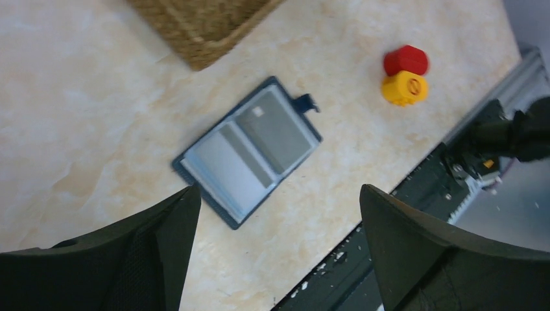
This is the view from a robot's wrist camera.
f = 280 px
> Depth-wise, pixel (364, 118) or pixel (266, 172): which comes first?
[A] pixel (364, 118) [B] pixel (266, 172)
B
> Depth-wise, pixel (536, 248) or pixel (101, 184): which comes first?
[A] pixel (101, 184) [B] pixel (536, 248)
A
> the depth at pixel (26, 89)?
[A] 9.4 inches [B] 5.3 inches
A
